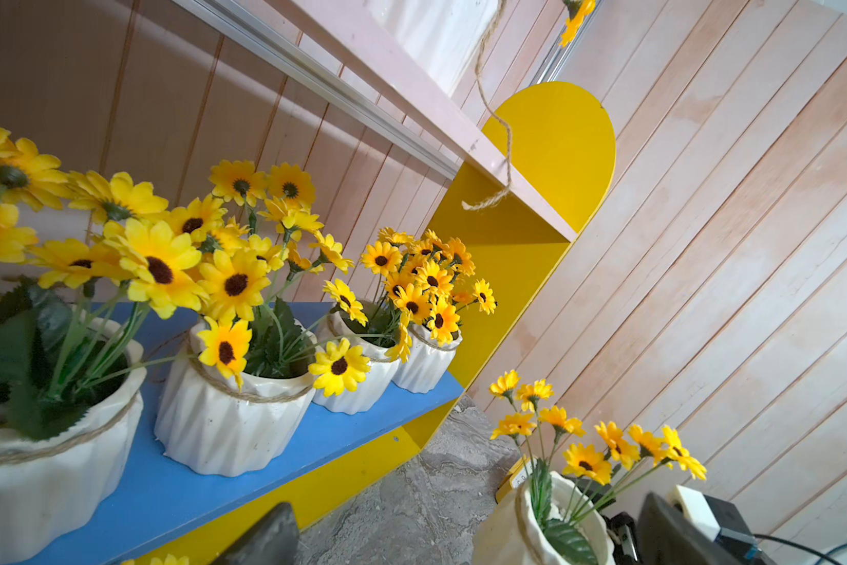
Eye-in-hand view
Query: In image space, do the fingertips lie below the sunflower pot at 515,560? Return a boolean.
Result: False
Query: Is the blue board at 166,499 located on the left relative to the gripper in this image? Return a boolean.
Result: True
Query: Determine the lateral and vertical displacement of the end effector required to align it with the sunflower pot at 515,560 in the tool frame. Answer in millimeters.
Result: 35 millimeters to the right, 174 millimeters down
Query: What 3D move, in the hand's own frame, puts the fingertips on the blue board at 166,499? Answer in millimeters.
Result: 183 millimeters to the left, 99 millimeters down, 77 millimeters forward
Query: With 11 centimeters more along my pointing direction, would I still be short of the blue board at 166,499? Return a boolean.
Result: False
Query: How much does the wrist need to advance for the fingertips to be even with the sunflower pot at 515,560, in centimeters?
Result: Roughly 8.7 centimeters
